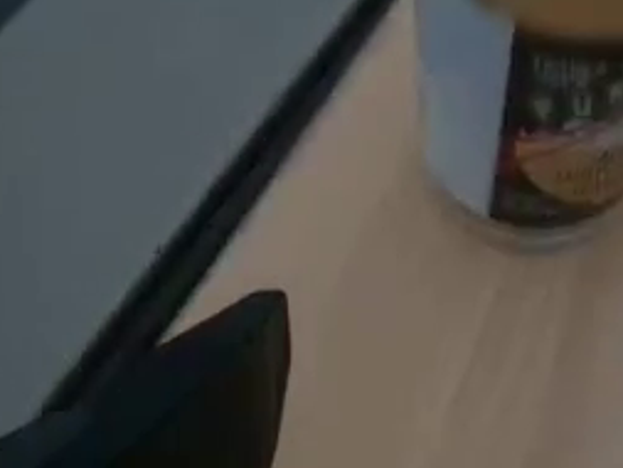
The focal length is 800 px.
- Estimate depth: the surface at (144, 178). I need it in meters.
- 1.319 m
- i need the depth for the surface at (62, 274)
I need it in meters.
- 1.266 m
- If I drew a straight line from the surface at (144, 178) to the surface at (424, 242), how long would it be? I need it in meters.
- 1.155 m
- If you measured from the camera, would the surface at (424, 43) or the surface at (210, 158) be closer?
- the surface at (424, 43)
